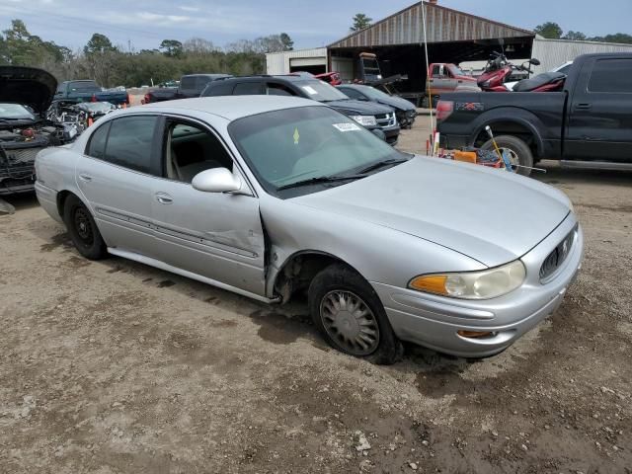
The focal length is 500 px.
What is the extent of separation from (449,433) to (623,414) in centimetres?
92

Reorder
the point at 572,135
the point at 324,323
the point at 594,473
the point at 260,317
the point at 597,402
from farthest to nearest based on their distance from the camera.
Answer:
1. the point at 572,135
2. the point at 260,317
3. the point at 324,323
4. the point at 597,402
5. the point at 594,473

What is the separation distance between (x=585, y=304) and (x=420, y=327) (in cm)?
176

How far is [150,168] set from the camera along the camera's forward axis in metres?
4.00

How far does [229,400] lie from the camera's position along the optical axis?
2852mm

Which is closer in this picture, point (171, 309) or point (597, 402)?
point (597, 402)

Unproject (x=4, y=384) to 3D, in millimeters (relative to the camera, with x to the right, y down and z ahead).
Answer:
(-1936, 917, 3105)

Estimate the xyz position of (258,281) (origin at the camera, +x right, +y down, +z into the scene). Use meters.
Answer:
(-0.40, 0.31, 3.43)

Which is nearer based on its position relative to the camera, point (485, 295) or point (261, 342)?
point (485, 295)

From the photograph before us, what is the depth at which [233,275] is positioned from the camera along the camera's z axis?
3.58 m

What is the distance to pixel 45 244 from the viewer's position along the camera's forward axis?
580 centimetres

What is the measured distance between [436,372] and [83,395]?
211 cm

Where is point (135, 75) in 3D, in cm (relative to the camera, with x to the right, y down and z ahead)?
(-2409, -2158, 6681)

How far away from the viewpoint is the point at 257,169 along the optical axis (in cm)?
338

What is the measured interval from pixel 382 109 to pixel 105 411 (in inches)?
360

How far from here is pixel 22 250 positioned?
562cm

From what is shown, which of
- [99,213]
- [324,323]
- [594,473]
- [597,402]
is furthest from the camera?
[99,213]

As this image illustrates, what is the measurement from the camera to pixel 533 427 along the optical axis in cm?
254

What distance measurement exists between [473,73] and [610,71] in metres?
20.1

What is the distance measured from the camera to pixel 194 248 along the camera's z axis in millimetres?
3740

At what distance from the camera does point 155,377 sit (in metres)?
3.10

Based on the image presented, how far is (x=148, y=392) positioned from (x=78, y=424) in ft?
1.31

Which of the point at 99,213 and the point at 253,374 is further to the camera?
the point at 99,213
